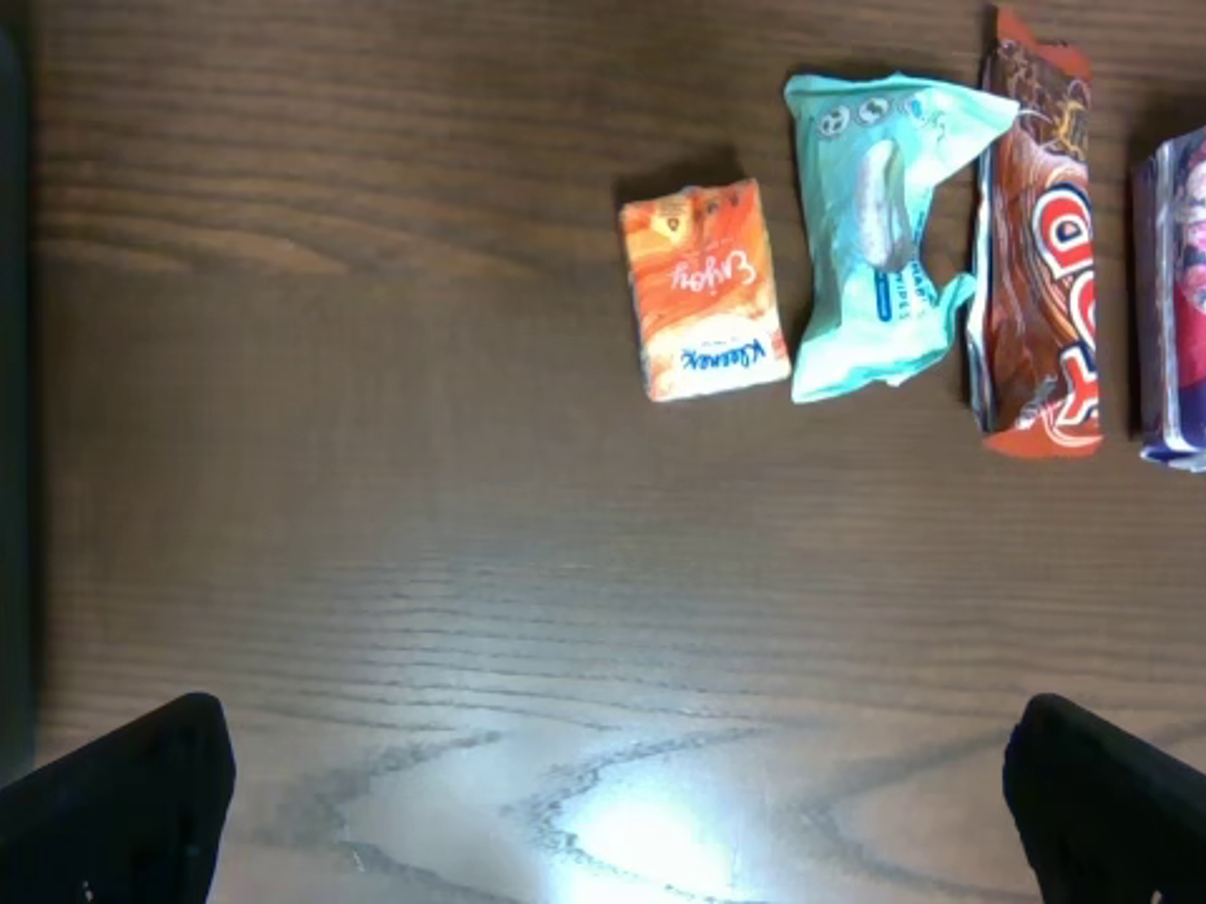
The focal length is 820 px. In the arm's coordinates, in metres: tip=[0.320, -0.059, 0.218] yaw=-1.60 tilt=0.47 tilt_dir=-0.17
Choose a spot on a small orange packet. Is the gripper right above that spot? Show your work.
Small orange packet: at (714, 350)
Where the gripper would land: (574, 543)
Gap right in the picture: about 0.048 m
Gap up in the picture: about 0.072 m
Picture right, in the arm's axes = (cos(yaw), sin(yaw)) = (cos(-1.60), sin(-1.60)) = (-0.029, -1.000)
Picture up, in the arm's axes = (-sin(yaw), cos(yaw)) = (1.000, -0.029)
Move = gap right * picture right + gap up * picture up = 0.048 * (-0.029, -1.000) + 0.072 * (1.000, -0.029) = (0.071, -0.050) m
Target = tip + move = (0.320, -0.059) + (0.071, -0.050) = (0.391, -0.109) m
Length of the move = sqrt(0.071^2 + (-0.050)^2) = 0.087 m
Lined up (within 0.02 m)? 0.087 >= 0.02, so no
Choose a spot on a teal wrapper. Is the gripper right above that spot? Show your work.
Teal wrapper: at (898, 129)
Where the gripper would land: (574, 543)
Gap right in the picture: about 0.111 m
Gap up in the picture: about 0.150 m
Picture right, in the arm's axes = (cos(yaw), sin(yaw)) = (cos(-1.60), sin(-1.60)) = (-0.029, -1.000)
Picture up, in the arm's axes = (-sin(yaw), cos(yaw)) = (1.000, -0.029)
Move = gap right * picture right + gap up * picture up = 0.111 * (-0.029, -1.000) + 0.150 * (1.000, -0.029) = (0.147, -0.115) m
Target = tip + move = (0.320, -0.059) + (0.147, -0.115) = (0.467, -0.174) m
Length of the move = sqrt(0.147^2 + (-0.115)^2) = 0.187 m
Lined up (within 0.02 m)? 0.187 >= 0.02, so no
